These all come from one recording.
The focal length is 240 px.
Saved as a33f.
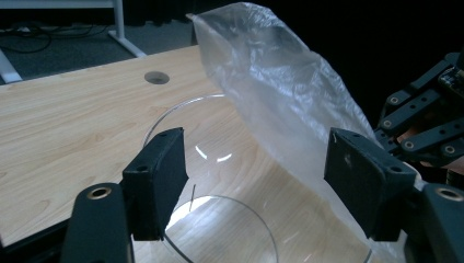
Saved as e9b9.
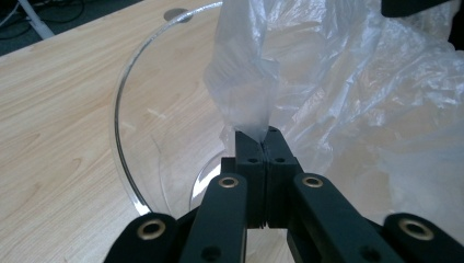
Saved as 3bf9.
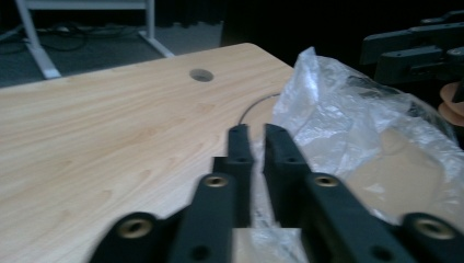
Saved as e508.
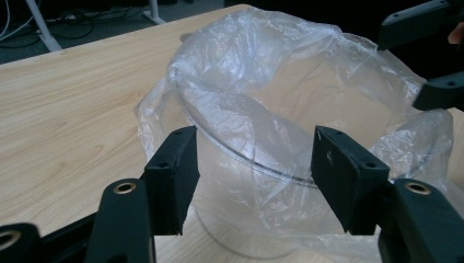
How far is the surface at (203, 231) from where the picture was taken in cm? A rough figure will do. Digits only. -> 24
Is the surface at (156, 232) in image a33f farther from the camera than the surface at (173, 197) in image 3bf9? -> nope
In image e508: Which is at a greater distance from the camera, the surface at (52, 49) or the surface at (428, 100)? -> surface at (52, 49)
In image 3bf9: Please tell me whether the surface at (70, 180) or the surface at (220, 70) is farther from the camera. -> surface at (220, 70)
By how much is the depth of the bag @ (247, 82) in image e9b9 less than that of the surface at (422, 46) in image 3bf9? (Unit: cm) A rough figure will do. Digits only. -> 10
